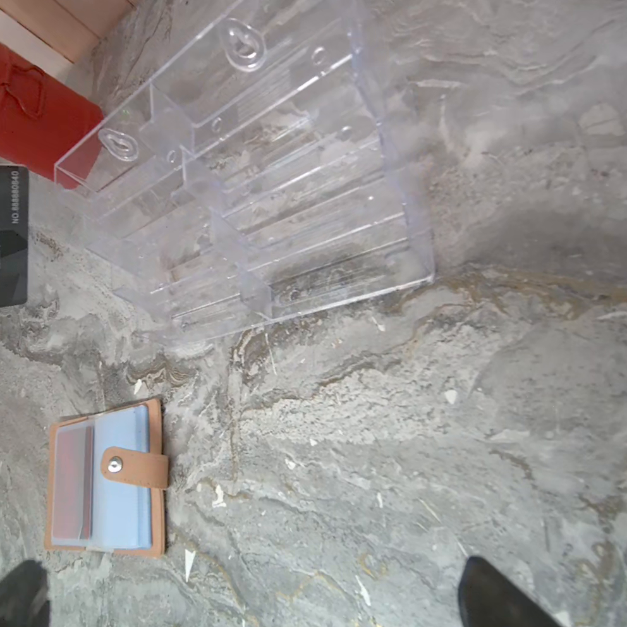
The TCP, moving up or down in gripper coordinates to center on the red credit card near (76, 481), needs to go 179 mm down.
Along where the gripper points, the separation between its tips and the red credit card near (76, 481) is 217 mm.
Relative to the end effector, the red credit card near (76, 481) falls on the left.
